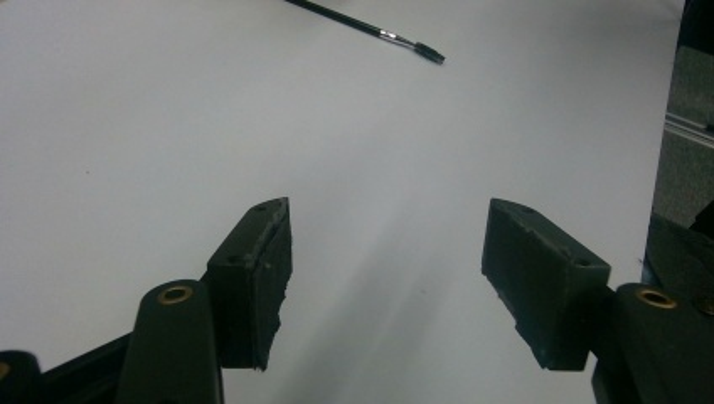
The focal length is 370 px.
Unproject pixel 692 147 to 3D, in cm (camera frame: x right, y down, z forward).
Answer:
(93.0, -15.2, 100.6)

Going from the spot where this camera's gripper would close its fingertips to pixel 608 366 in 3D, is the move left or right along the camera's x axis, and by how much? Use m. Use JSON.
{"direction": "right", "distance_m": 0.035}

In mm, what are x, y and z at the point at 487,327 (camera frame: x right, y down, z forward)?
(64, 62, 180)

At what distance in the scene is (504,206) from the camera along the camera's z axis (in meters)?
0.095

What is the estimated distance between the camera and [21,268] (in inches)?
7.32

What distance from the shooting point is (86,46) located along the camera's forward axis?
0.278 meters

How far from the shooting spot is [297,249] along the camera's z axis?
197mm

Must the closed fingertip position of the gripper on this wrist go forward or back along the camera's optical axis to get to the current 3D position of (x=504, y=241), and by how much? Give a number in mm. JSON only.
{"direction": "back", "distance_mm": 20}

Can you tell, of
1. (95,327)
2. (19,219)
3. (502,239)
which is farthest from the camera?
(19,219)

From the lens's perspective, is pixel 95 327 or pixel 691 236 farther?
pixel 691 236

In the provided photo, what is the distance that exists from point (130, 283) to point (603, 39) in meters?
0.390

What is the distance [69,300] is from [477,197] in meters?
0.223

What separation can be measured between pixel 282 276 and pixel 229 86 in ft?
0.689

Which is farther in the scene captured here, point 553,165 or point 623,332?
point 553,165

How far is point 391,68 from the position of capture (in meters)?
0.277

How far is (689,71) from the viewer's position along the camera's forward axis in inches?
46.14

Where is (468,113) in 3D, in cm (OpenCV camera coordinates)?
(7.8, -6.2, 25.6)

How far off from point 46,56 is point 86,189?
5.43 inches

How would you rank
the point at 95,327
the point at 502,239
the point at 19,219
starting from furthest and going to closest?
the point at 19,219, the point at 95,327, the point at 502,239

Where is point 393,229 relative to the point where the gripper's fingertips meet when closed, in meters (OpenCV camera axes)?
(0.010, 0.008, 0.092)

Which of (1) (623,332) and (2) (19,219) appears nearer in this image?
(1) (623,332)

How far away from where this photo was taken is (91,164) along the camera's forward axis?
221 millimetres

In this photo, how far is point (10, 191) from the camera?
0.688 feet

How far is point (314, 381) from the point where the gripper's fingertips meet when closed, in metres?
0.094

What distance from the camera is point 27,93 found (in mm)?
250

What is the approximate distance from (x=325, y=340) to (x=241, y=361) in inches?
4.14

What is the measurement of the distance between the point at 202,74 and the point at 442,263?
0.702ft
